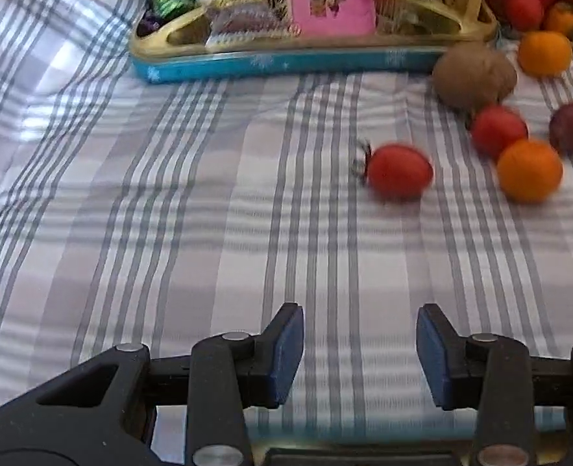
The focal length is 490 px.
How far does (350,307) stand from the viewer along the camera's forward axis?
23.7 cm

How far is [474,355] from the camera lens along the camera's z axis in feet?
0.328

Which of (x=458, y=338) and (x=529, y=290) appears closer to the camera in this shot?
(x=458, y=338)

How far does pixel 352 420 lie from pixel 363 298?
6.3cm

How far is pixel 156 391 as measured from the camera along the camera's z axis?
0.097 m

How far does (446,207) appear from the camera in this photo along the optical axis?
268mm

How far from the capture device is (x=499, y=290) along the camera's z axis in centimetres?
23.3

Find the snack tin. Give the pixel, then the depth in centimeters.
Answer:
(294, 65), 34.6 centimeters

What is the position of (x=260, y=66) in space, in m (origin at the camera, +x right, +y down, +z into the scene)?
(-0.022, -0.123, 0.347)

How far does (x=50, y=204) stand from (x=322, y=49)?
22.0 centimetres

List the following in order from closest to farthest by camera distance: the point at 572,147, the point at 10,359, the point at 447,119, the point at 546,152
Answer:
the point at 10,359
the point at 546,152
the point at 572,147
the point at 447,119

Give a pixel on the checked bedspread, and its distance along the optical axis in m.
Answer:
[359,247], 0.258 m

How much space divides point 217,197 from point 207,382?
20.5 cm

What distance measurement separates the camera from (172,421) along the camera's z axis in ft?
0.669

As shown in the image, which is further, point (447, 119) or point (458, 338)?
point (447, 119)

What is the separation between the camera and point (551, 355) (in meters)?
0.206

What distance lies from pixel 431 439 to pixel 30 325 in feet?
0.695

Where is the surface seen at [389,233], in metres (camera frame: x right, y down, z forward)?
(0.056, 0.000, 0.262)

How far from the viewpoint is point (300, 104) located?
1.061 ft
